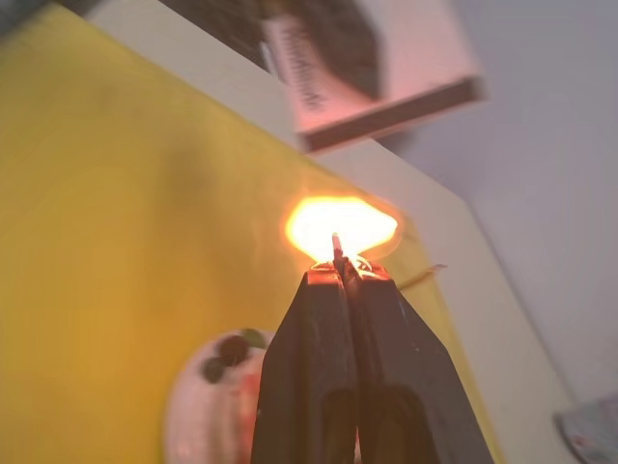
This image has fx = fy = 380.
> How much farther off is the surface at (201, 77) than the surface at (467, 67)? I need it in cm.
30.5 centimetres
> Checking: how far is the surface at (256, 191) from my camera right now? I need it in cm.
37.2 centimetres
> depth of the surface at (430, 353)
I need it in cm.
6.4 centimetres
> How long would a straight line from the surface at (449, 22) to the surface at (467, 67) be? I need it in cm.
2.3 centimetres
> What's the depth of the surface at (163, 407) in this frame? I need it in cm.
19.7 centimetres
